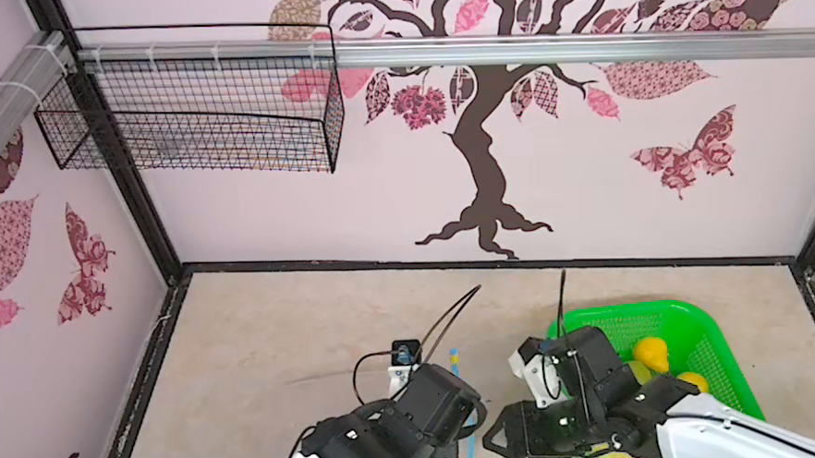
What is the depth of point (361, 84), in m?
1.011
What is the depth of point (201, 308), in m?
1.198
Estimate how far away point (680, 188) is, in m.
1.181
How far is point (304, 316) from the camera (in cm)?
117.4
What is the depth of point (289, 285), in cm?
122.5
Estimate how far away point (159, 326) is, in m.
1.221
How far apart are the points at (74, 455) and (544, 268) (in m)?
0.819
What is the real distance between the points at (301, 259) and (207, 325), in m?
0.222
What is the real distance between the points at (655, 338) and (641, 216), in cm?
26.7
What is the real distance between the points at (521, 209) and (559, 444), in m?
0.561
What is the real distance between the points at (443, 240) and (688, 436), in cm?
73.3
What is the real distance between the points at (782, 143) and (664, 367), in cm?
43.2
